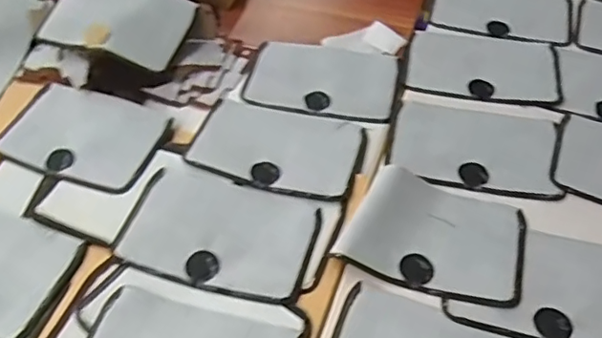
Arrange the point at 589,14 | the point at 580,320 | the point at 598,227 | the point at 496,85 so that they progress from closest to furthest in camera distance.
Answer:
1. the point at 580,320
2. the point at 598,227
3. the point at 496,85
4. the point at 589,14

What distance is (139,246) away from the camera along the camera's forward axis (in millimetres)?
638

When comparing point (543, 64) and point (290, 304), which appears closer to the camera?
point (290, 304)

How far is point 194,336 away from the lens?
57.4 cm

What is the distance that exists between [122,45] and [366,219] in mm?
407

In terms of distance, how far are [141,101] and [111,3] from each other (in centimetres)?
15.2

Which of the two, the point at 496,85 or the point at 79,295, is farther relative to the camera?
the point at 496,85

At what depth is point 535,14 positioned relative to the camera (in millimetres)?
890

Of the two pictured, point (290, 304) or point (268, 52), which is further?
point (268, 52)

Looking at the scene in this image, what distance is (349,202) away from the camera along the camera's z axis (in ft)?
2.222

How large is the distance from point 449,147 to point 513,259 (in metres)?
0.168

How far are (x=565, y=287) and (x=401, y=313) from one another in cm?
17.9

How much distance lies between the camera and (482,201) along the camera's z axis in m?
0.673

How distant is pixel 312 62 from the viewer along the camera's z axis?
826 mm

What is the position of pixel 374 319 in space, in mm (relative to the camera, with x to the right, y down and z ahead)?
(76, 157, 584)

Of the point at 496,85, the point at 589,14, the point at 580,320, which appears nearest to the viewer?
the point at 580,320

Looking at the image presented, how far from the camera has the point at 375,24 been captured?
34.06 inches

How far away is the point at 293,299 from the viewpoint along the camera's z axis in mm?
604

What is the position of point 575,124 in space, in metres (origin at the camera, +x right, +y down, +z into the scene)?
(0.366, -0.059, 0.746)

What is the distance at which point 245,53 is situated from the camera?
33.39 inches

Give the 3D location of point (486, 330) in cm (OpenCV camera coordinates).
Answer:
(19.1, 16.6, 57.6)

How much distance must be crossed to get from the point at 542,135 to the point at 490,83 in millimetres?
108

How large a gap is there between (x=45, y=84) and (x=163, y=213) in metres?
0.303
